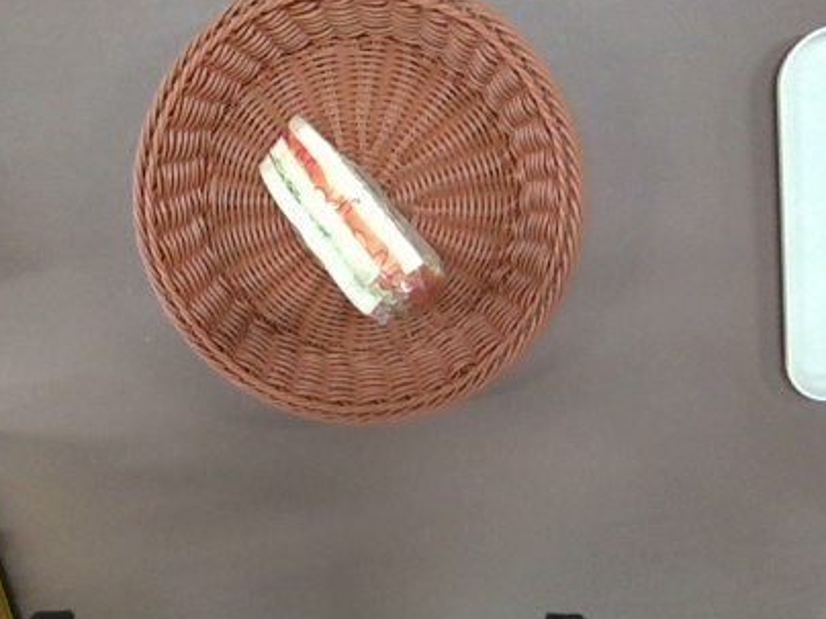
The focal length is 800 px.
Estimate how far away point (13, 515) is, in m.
0.652
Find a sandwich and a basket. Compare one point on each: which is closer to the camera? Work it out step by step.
Sandwich: at (346, 221), depth ≈ 47.4 cm
Basket: at (209, 278), depth ≈ 56.2 cm
Comparison: 47.4 < 56.2
Closer: sandwich
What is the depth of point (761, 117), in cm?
54.2
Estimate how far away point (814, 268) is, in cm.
57.3
